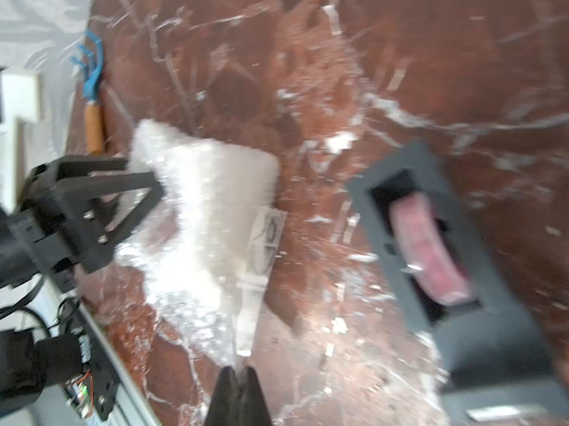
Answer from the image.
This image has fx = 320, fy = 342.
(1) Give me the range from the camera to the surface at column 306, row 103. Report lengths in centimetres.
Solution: 26.1cm
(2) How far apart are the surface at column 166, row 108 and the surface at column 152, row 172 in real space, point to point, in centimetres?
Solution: 16.7cm
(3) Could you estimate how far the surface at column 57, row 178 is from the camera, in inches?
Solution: 8.6in
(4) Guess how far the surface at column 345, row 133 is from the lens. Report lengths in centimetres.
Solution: 24.3cm
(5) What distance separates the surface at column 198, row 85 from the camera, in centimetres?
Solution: 33.7cm
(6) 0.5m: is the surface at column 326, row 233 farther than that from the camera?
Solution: no
